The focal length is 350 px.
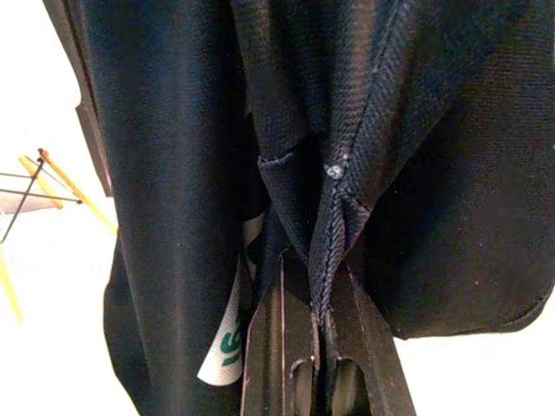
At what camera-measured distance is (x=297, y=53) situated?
0.060 metres

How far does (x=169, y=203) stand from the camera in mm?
90

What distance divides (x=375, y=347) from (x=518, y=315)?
3.50 inches

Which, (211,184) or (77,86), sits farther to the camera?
(77,86)

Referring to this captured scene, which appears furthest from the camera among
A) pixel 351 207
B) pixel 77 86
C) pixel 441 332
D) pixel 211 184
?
pixel 77 86

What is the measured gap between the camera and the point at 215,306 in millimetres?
100

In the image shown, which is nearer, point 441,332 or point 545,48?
point 545,48

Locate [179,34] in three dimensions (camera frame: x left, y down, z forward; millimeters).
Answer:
(19, -33, 69)

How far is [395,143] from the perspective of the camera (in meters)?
0.060

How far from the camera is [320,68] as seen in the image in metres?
0.060

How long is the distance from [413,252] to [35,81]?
0.883m

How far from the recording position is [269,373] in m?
0.062

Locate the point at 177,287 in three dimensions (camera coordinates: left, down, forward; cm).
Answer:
(2.8, 2.4, 10.1)

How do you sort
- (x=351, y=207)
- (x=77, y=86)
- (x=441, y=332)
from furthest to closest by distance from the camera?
(x=77, y=86), (x=441, y=332), (x=351, y=207)

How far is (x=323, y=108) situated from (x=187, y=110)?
31 mm

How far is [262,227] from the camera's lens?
3.83 inches

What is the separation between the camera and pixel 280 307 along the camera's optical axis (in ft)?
0.229

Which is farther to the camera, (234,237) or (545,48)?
(234,237)

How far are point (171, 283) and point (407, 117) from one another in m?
0.078

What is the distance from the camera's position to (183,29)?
0.068 metres

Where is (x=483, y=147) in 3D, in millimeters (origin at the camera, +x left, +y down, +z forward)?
(-51, -14, 85)

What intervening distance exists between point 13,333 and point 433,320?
106.7cm
